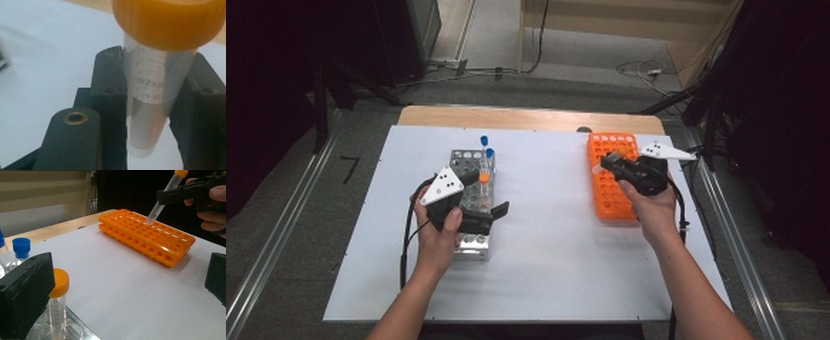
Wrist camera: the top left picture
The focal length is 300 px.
The spot at (219, 104) or the orange cap at (171, 14): which one is farther away from the camera?
a) the spot at (219, 104) b) the orange cap at (171, 14)
-> a) the spot at (219, 104)
The spot at (167, 147) or the spot at (58, 70): which one is farther away from the camera?
a) the spot at (58, 70) b) the spot at (167, 147)
-> a) the spot at (58, 70)
The spot at (222, 152) or the spot at (63, 22): which one is farther away from the camera?
a) the spot at (222, 152) b) the spot at (63, 22)
-> b) the spot at (63, 22)
The spot at (32, 74) or the spot at (201, 84): which one is farther away from the camera?
a) the spot at (32, 74) b) the spot at (201, 84)
-> a) the spot at (32, 74)
